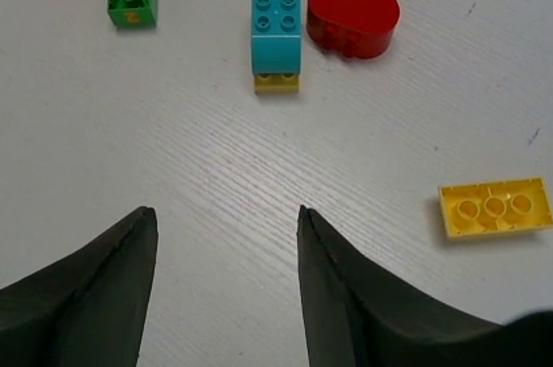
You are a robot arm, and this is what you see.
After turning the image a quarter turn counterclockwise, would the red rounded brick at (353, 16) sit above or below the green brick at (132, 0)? Above.
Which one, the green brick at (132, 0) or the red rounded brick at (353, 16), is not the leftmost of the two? The red rounded brick.
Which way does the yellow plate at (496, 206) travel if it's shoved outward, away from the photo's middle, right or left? Right.
